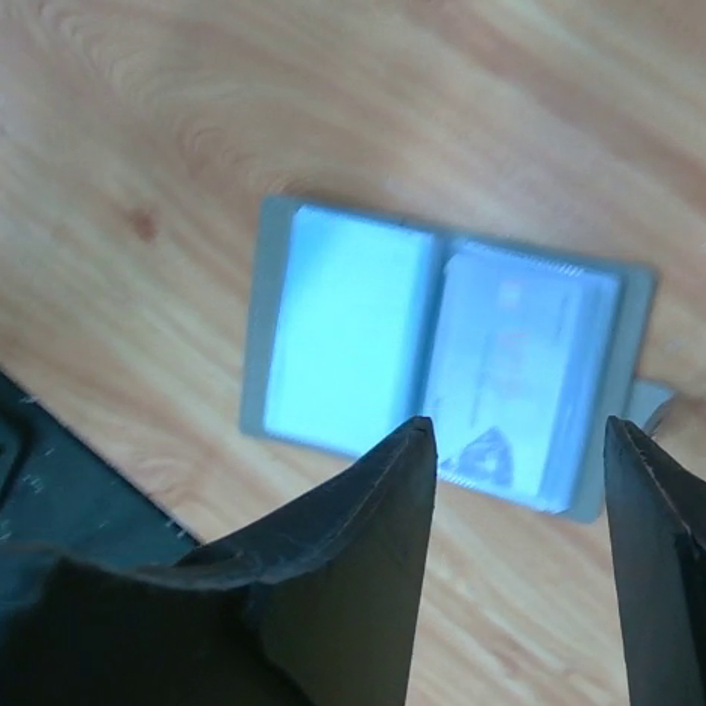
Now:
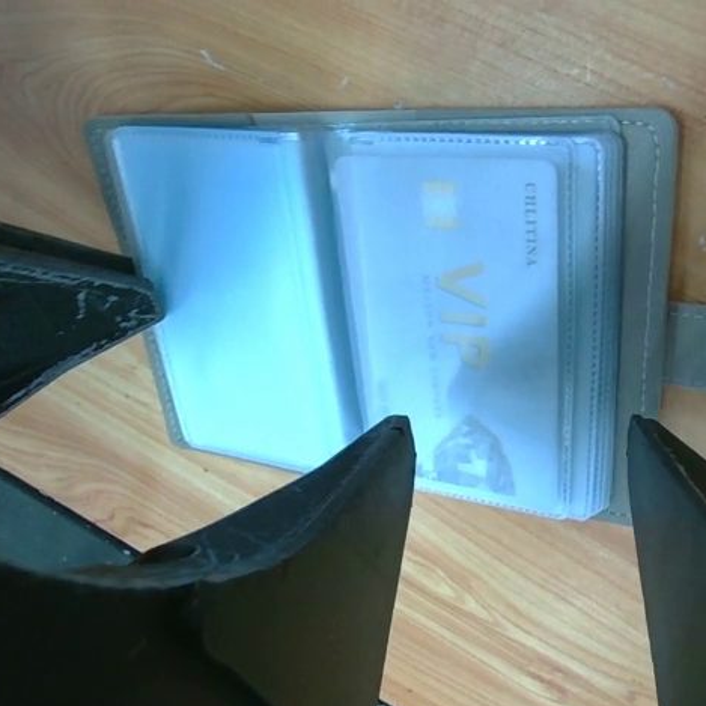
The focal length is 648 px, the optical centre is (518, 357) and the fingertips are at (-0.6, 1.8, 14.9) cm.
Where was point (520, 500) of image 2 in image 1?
[513, 493]
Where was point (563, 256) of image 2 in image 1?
[577, 339]
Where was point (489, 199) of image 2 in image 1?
[542, 298]
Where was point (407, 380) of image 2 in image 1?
[457, 399]
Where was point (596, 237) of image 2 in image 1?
[599, 332]
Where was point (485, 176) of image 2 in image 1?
[542, 285]
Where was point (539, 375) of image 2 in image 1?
[547, 407]
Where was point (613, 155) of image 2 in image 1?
[619, 289]
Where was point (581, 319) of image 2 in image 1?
[580, 377]
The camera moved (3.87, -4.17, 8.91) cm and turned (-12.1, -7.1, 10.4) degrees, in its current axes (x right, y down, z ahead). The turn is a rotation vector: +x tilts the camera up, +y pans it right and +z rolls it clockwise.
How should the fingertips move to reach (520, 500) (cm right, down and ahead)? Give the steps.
Match in image 1: (513, 493)
Lens distortion: small
Corrected for the turn = (513, 493) rotated by (12.1, 7.1, -10.4) degrees = (605, 347)
Disparity in y = 347 - 500 = -153 px
Pixels from centre = 347 - 357 = -10 px
Depth = (focal length × move down - pixels from centre × move ahead) / disparity = (648 × (-4.17) - (-10) × 8.91) / (-153) = (-2702.16 - (-89.1)) / (-153) = -2613.06 / (-153) = 17.1 cm
Right of the camera = (x - centre x) × depth / focal length = (520 - 518) × 17.1 / 648 = 0.1 cm
Down from the camera = (y - centre y) × depth / focal length = (500 - 357) × 17.1 / 648 = 3.8 cm
From the fingertips = (right, down, depth) - fingertips = (0.1, 3.8, 17.1) - (-0.6, 1.8, 14.9) = (0.7, 2.0, 2.2) cm
Is that point where the fingertips would close? no
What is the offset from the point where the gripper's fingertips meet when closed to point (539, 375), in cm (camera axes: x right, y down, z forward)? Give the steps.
Match in image 1: (547, 407)
Lens distortion: small
Corrected for the turn = (547, 407) rotated by (12.1, 7.1, -10.4) degrees = (625, 256)
Disparity in y = 256 - 375 = -119 px
Pixels from centre = 256 - 357 = -101 px
Depth = (focal length × move down - pixels from centre × move ahead) / disparity = (648 × (-4.17) - (-101) × 8.91) / (-119) = (-2702.16 - (-899.91)) / (-119) = -1802.25 / (-119) = 15.1 cm
Right of the camera = (x - centre x) × depth / focal length = (539 - 518) × 15.1 / 648 = 0.5 cm
Down from the camera = (y - centre y) × depth / focal length = (375 - 357) × 15.1 / 648 = 0.4 cm
From the fingertips = (right, down, depth) - fingertips = (0.5, 0.4, 15.1) - (-0.6, 1.8, 14.9) = (1.1, -1.4, 0.2) cm
Is that point where the fingertips would close? maybe
